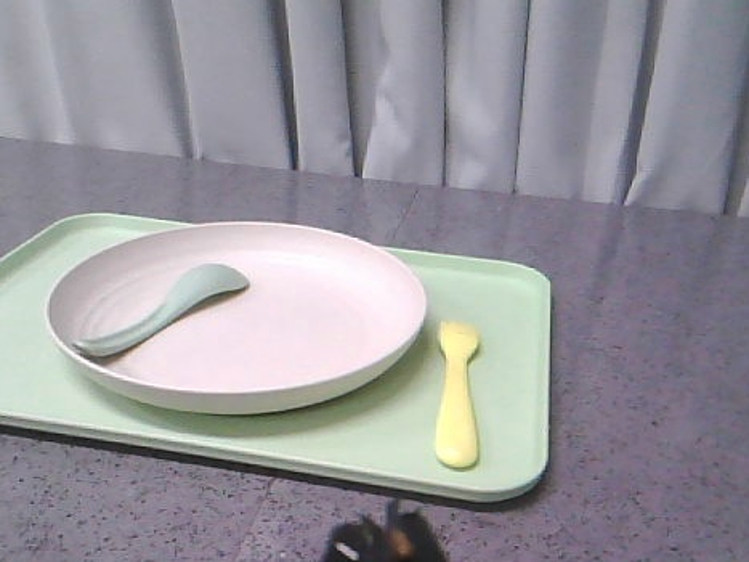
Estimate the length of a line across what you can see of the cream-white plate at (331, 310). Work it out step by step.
Physical span ~ 21.6 cm
Edges: (47, 317), (424, 317)
Span in the image = 424 - 47 = 377 px
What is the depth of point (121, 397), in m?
0.43
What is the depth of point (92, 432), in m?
0.39
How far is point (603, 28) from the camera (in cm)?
67.7
